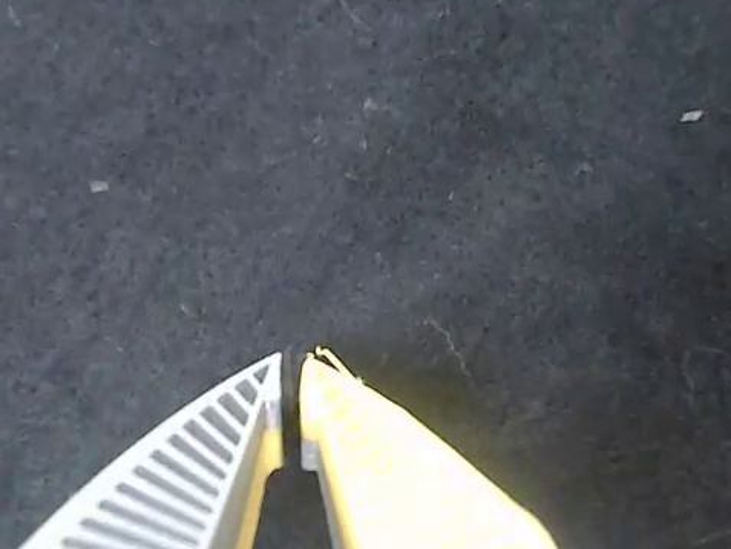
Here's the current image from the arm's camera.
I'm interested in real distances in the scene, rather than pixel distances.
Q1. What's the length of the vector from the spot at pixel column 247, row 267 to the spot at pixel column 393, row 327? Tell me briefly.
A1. That's roughly 3.1 cm.

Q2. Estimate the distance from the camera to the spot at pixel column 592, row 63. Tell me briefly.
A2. Close to 14.1 cm.

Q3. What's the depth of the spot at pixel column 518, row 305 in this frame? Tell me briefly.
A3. Estimated at 13.9 cm.

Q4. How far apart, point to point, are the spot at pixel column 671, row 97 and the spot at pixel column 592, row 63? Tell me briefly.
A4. It's about 1.7 cm.

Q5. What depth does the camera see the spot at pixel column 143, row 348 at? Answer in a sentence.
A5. The spot at pixel column 143, row 348 sits about 13.3 cm away.

